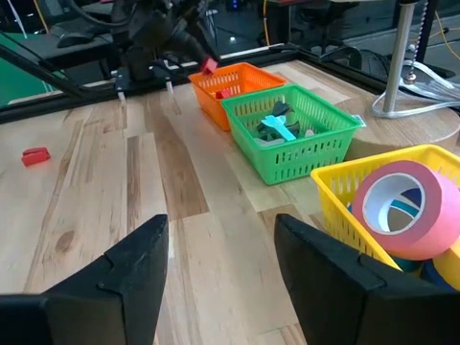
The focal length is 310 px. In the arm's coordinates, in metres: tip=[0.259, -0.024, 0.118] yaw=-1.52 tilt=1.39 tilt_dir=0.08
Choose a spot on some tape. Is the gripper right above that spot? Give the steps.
Tape: pixel (408, 206)
Where the gripper would land: below the picture
Offset right in the picture: about 0.135 m
Offset up in the picture: about 0.104 m
Picture right, in the arm's axes = (cos(yaw), sin(yaw)) = (cos(-1.52), sin(-1.52)) = (0.051, -0.999)
Picture up, in the arm's axes = (-sin(yaw), cos(yaw)) = (0.999, 0.051)
Move = offset right * picture right + offset up * picture up = 0.135 * (0.051, -0.999) + 0.104 * (0.999, 0.051) = (0.111, -0.130) m
New position = tip + move = (0.259, -0.024) + (0.111, -0.130) = (0.370, -0.154) m
Length of the move = sqrt(0.111^2 + (-0.130)^2) = 0.171 m
Lined up (within 0.02 m)? 0.171 >= 0.02, so no
